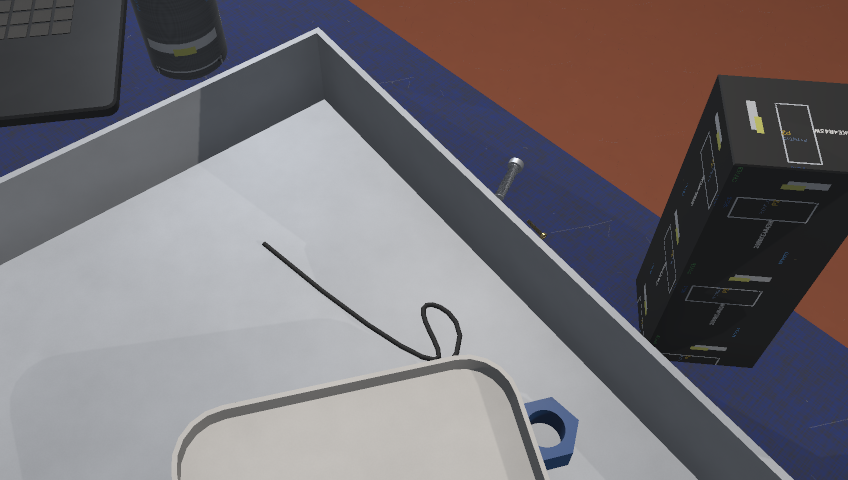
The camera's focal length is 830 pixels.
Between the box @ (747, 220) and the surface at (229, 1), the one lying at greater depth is the surface at (229, 1).
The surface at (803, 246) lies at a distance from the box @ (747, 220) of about 4.1 cm.
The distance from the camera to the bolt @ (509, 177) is 65.5 cm.
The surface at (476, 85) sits 195.5 cm from the camera.
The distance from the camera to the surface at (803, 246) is 45.5 cm.
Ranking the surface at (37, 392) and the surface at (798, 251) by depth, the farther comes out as the surface at (37, 392).
